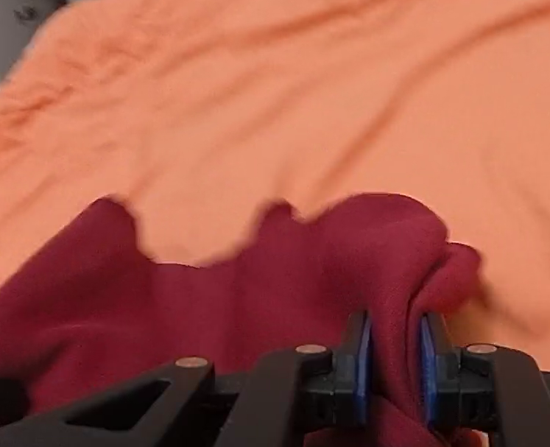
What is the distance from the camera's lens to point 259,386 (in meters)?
0.09

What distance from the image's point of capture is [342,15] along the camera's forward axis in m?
0.72

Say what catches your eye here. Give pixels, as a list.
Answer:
- red garment (240, 294)

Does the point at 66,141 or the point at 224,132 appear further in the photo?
the point at 66,141

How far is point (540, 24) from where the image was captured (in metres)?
0.49

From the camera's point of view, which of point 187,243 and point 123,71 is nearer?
point 187,243

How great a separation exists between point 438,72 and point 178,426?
0.47m

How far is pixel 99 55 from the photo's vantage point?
112.2 centimetres

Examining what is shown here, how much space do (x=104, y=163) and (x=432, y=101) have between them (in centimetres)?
40.6

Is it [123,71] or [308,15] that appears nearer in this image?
[308,15]

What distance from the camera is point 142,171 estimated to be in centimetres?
56.7

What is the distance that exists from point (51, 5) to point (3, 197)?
6.011ft

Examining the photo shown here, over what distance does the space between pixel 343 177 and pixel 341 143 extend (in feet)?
0.15

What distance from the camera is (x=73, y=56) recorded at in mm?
1115

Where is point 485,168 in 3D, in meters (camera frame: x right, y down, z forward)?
(0.132, -0.035, 0.326)

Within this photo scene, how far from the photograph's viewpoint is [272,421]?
74 mm

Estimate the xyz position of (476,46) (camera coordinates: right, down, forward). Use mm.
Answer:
(195, -176, 494)

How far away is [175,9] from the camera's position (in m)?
1.07
